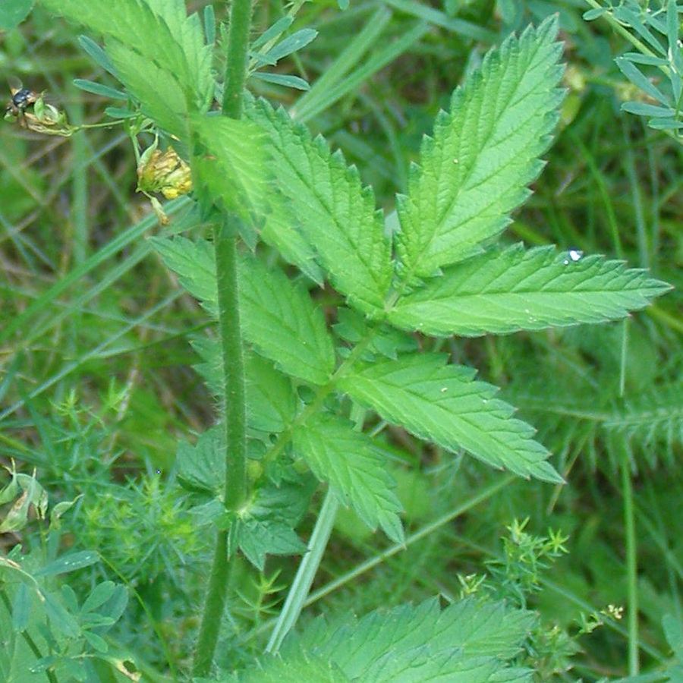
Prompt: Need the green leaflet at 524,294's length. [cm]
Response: 5 centimetres

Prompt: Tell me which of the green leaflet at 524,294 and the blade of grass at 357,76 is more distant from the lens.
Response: The blade of grass

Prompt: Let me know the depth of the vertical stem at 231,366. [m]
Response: 0.26 metres

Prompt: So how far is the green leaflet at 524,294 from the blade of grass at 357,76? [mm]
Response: 131 millimetres

